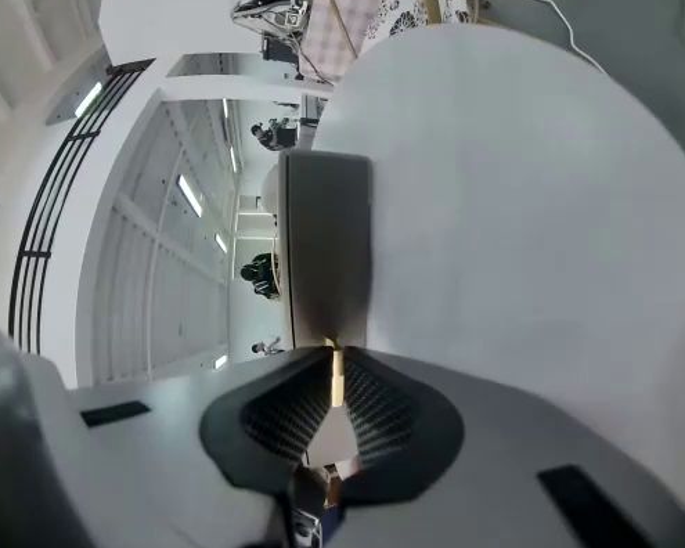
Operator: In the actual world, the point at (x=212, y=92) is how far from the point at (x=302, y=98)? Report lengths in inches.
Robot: 46.1 inches
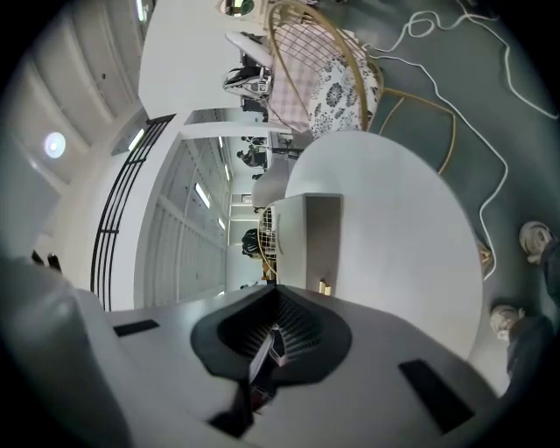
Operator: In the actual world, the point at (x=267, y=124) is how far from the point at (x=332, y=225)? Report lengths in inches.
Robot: 119.5 inches
